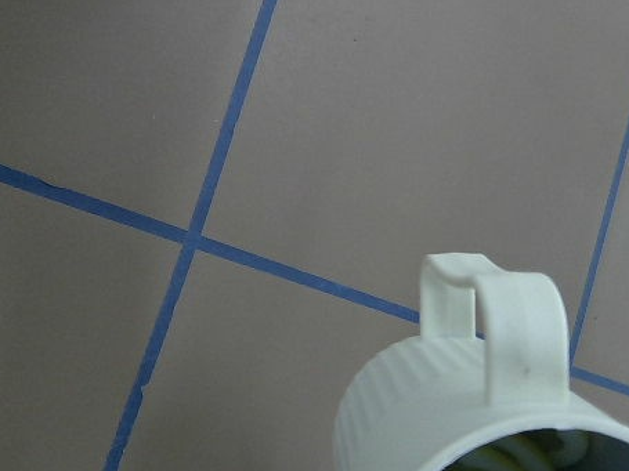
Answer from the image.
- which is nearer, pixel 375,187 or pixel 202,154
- Looks like pixel 202,154.
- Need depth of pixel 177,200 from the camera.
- Maybe 0.431 m.
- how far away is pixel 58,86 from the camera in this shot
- The depth is 0.393 m.
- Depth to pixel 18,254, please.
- That's 0.386 m.
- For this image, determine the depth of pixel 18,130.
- It's 0.383 m away.
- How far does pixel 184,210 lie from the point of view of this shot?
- Roughly 0.433 m from the viewpoint.
